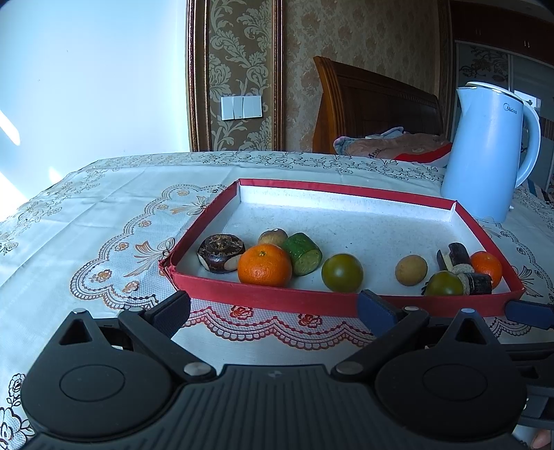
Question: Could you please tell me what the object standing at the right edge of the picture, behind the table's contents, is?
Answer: It is a light blue jug with a handle.

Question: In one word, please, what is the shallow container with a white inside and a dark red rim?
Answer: Tray

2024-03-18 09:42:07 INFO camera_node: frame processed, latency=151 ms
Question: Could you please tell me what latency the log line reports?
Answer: 151 ms

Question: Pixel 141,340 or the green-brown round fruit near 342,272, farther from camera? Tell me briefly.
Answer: Probably the green-brown round fruit near 342,272.

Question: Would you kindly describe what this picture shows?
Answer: A black gripper is in front of a red-rimmed tray holding several round, fruit-like items on a patterned cloth, with a light blue jug and a wooden headboard behind.

